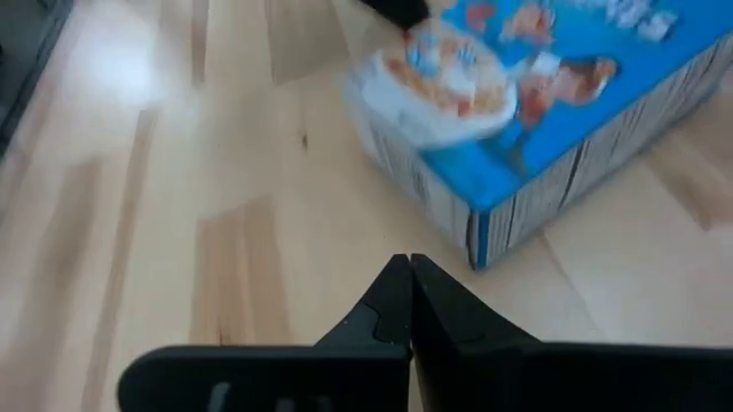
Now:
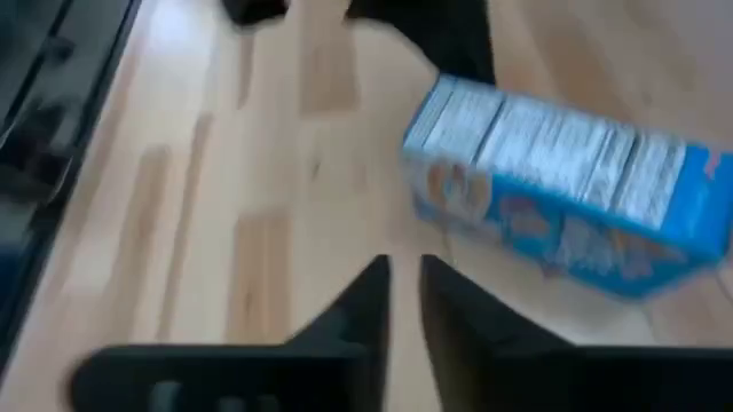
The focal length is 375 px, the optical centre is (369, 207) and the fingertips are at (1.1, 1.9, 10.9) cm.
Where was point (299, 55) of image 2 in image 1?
[267, 20]
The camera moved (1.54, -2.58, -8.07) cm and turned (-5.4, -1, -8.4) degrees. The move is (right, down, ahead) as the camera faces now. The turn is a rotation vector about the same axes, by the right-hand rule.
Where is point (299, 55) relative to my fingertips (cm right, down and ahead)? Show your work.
Same point in image 1: (267, 20)
Lens distortion: small
With the camera's turn undone = (267, 20) rotated by (5.4, 1, 8.4) degrees = (301, -39)
Parallax in y = -39 − 55 = -94 px
Pixels from centre = -39 − 207 = -246 px
Depth = (focal length × move down − pixels from centre × move ahead) / parallax = (375 × (-2.58) − (-246) × (-8.07)) / (-94) = (-967.5 − 1985.22) / (-94) = -2952.72 / (-94) = 31.4 cm
Right of the camera = (x − centre x) × depth / focal length = (299 − 369) × 31.4 / 375 = -5.9 cm
Down from the camera = (y − centre y) × depth / focal length = (55 − 207) × 31.4 / 375 = -12.7 cm
Offset = (right, down, depth) − fingertips = (-5.9, -12.7, 31.4) − (1.1, 1.9, 10.9) = (-7.0, -14.6, 20.5) cm
Between the fingers? no
